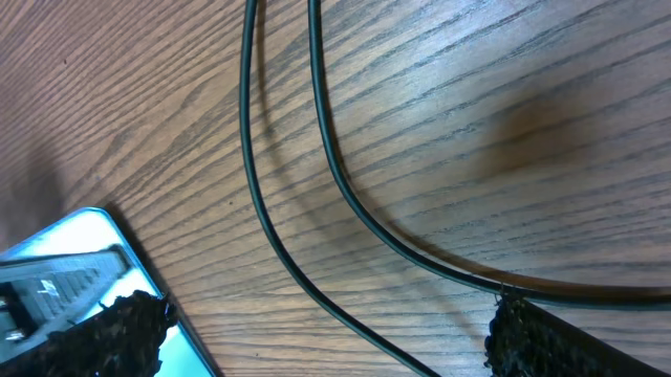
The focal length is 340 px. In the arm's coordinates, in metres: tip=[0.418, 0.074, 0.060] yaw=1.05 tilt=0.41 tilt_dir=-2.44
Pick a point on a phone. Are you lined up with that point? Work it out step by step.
Phone: pixel (47, 265)
Where the gripper would land: (389, 222)
Gap right in the picture: about -0.199 m
Gap up in the picture: about -0.046 m
Picture right, in the arm's axes = (cos(yaw), sin(yaw)) = (cos(1.05), sin(1.05)) = (0.498, 0.867)
Picture up, in the arm's axes = (-sin(yaw), cos(yaw)) = (-0.867, 0.498)
Move = gap right * picture right + gap up * picture up = -0.199 * (0.498, 0.867) + (-0.046) * (-0.867, 0.498) = (-0.059, -0.195) m
New position = tip + move = (0.418, 0.074) + (-0.059, -0.195) = (0.359, -0.121) m
Distance to move = sqrt((-0.059)^2 + (-0.195)^2) = 0.204 m
Lined up (within 0.02 m)? 0.204 >= 0.02, so no
